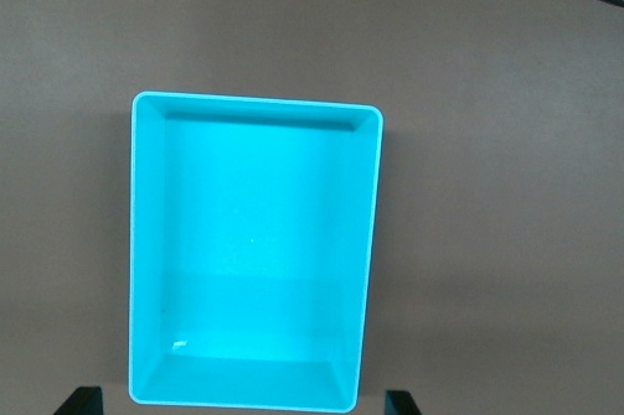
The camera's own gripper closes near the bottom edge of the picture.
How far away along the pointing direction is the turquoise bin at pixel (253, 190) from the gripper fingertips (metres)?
0.396
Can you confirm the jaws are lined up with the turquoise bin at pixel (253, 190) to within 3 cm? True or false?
False.
